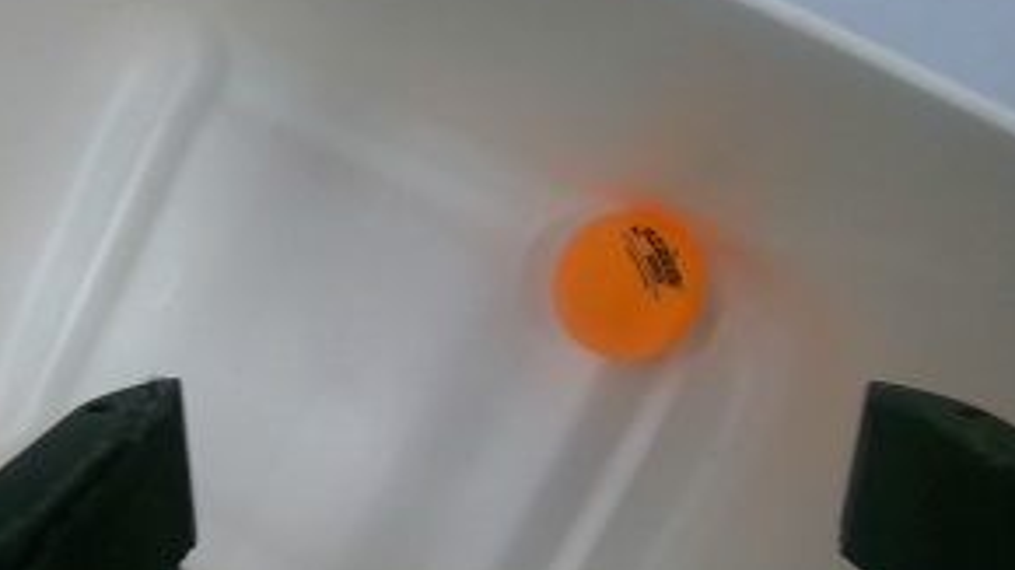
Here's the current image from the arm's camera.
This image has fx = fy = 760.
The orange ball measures 4.4 centimetres across.
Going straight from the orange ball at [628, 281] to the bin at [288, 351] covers 11.0 centimetres.
